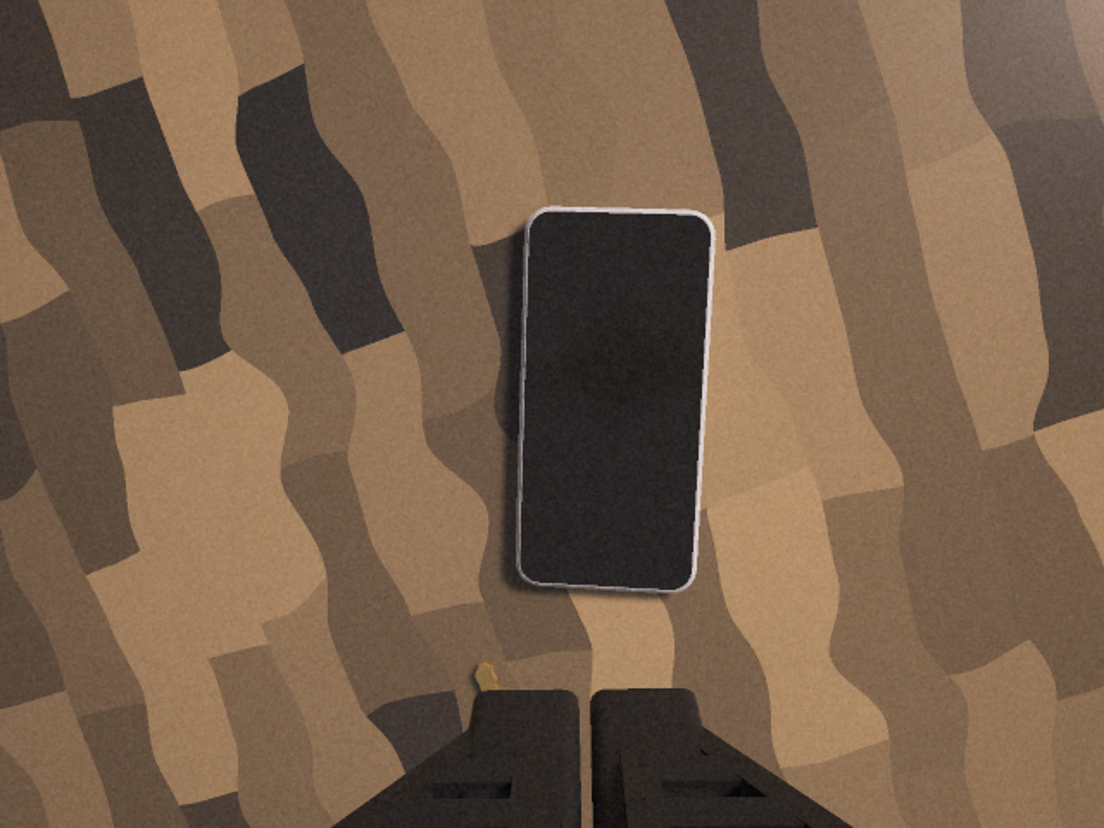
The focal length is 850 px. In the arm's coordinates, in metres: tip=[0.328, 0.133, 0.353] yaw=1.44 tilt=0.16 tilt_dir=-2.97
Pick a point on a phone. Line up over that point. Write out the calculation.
Phone: pixel (613, 397)
Going straight down, the gripper lands at: (609, 409)
Error right in the picture ≈ 0.002 m
Error up in the picture ≈ 0.004 m
Picture right, in the arm's axes = (cos(yaw), sin(yaw)) = (cos(1.44), sin(1.44)) = (0.130, 0.991)
Picture up, in the arm's axes = (-sin(yaw), cos(yaw)) = (-0.991, 0.130)
Move = error right · picture right + error up · picture up = 0.002 · (0.130, 0.991) + 0.004 · (-0.991, 0.130) = (-0.004, 0.003) m
Goal = tip + move = (0.328, 0.133) + (-0.004, 0.003) = (0.324, 0.136) m
Distance to move = √((-0.004)² + 0.003²) = 0.005 m
Lined up to begin with (within 0.02 m)? 0.005 < 0.02, so yes
